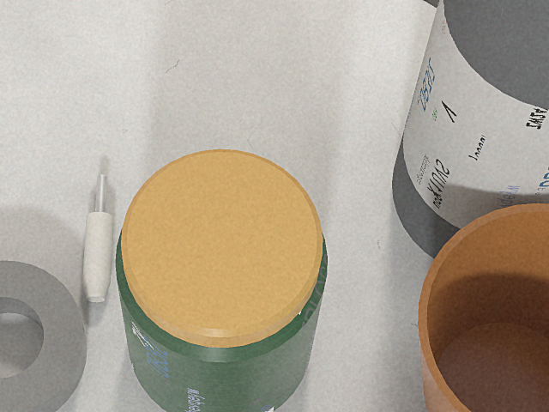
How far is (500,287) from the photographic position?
1.898 feet

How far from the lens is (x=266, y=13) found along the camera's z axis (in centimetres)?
65.8

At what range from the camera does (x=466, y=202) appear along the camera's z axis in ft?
1.833

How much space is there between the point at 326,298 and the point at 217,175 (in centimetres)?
12.0

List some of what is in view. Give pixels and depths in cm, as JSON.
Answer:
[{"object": "plug", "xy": [98, 247], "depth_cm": 60.2}]

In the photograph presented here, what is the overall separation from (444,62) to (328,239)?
137 mm

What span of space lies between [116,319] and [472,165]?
0.525ft

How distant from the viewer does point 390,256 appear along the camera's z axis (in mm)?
618

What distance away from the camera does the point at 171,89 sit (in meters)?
0.642

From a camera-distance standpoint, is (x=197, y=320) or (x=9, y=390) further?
(x=9, y=390)

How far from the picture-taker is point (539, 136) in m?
0.496

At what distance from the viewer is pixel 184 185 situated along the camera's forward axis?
50.4 centimetres

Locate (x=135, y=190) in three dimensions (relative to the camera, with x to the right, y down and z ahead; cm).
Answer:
(-5.6, -0.6, 62.4)

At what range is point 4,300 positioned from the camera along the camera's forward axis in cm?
58.9

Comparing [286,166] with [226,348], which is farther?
[286,166]

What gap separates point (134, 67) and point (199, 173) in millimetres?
151

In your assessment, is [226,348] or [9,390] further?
[9,390]

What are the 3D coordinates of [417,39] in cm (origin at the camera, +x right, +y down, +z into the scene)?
(6.1, -7.1, 65.6)
